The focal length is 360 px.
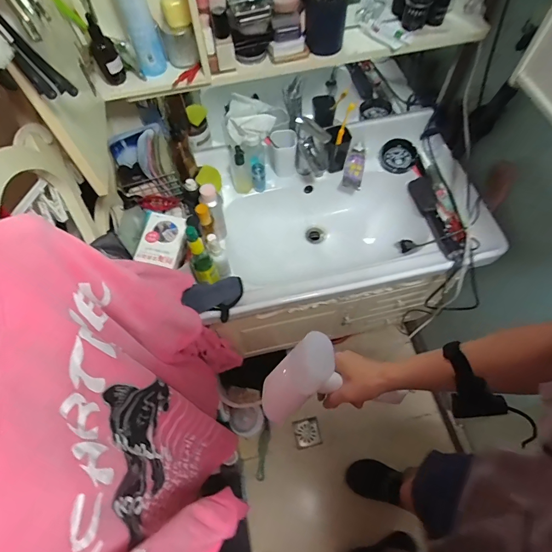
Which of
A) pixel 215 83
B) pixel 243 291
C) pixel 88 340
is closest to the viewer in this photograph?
pixel 88 340

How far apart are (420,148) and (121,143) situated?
0.86 m

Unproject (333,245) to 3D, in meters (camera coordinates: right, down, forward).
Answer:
(0.174, -0.094, 1.101)

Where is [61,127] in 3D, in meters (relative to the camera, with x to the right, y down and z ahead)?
(-0.288, -0.199, 0.485)

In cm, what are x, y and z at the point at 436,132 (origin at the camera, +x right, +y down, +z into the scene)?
(49.8, -44.6, 112.4)

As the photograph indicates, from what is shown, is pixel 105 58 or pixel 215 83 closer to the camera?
pixel 105 58

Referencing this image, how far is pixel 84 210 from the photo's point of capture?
0.65 meters

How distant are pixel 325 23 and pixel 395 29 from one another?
0.20m

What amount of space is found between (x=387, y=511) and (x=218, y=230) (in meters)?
1.19

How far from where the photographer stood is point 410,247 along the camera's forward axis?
100.7cm

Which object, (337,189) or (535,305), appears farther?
(337,189)

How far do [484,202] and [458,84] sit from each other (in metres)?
0.37

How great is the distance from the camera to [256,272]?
112.5 cm

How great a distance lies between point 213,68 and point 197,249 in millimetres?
370

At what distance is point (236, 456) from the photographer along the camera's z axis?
4.393 feet

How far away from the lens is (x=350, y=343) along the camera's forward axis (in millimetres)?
1922

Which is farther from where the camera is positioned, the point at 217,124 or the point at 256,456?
the point at 256,456

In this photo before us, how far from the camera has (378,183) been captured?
3.605ft

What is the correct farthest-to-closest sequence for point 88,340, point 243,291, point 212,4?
point 243,291 > point 212,4 > point 88,340

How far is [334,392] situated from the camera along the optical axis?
0.59m

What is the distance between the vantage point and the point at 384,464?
1416 mm

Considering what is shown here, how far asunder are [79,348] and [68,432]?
0.09 meters

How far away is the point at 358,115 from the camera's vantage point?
116.7 cm
